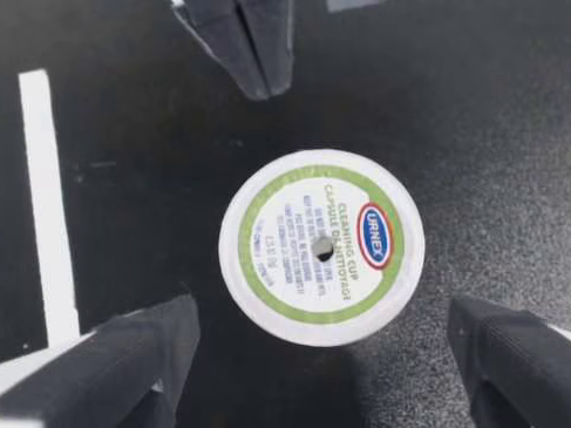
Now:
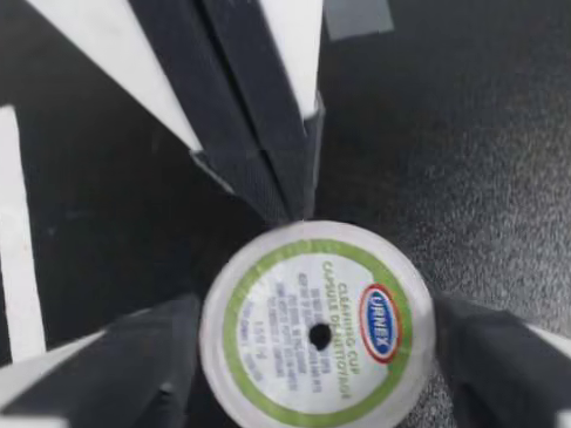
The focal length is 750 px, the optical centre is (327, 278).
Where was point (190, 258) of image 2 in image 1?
[203, 202]
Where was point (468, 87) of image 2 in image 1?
[452, 52]
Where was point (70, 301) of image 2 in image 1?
[96, 241]
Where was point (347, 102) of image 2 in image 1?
[344, 65]
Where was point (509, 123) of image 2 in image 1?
[489, 83]
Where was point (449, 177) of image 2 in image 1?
[435, 131]
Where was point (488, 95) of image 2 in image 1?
[470, 59]
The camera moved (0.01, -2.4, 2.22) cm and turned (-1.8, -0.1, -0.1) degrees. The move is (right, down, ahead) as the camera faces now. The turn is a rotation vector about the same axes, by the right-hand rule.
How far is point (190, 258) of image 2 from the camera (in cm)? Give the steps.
In image 1: (203, 202)
Lens distortion: small
With the camera's turn undone = (203, 202) rotated by (1.8, 0.1, 0.1) degrees = (204, 178)
Disparity in y = 178 − 258 = -80 px
Pixels from centre = 178 − 278 = -100 px
Depth = (focal length × move down − pixels from centre × move ahead) / disparity = (750 × (-2.4) − (-100) × 2.22) / (-80) = (-1800 − (-222)) / (-80) = -1578 / (-80) = 19.7 cm
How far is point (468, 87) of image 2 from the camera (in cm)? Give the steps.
In image 1: (452, 52)
Lens distortion: small
With the camera's turn undone = (452, 52) rotated by (1.8, 0.1, 0.1) degrees = (455, 26)
Disparity in y = 26 − 87 = -61 px
Pixels from centre = 26 − 278 = -252 px
Depth = (focal length × move down − pixels from centre × move ahead) / disparity = (750 × (-2.4) − (-252) × 2.22) / (-61) = (-1800 − (-559.44)) / (-61) = -1240.56 / (-61) = 20.3 cm
